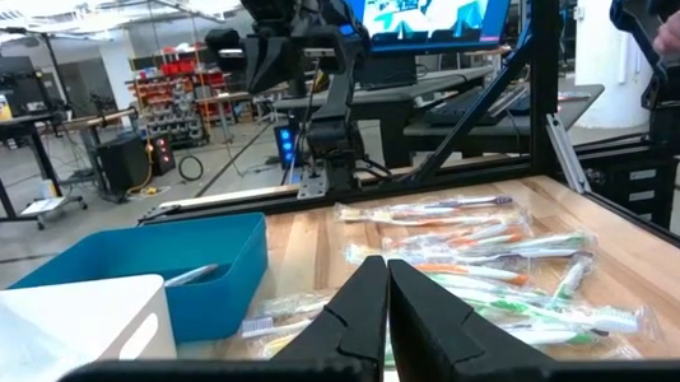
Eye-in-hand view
A string stretched from the surface at 446,310 to the surface at 660,149 would measure 110 cm.
Of the surface at 136,41 and the surface at 660,149, the one sitting further away is the surface at 136,41.
The surface at 289,330 and the surface at 136,41 are 564 cm apart.
Comparing how far the surface at 446,310 and the surface at 8,155 are from the camera, the nearer is the surface at 446,310.
The depth at the surface at 289,330 is 41 cm.
The camera sees the surface at 671,113 at a depth of 85 cm.
Measured from the camera, the surface at 199,226 is 58 cm away.
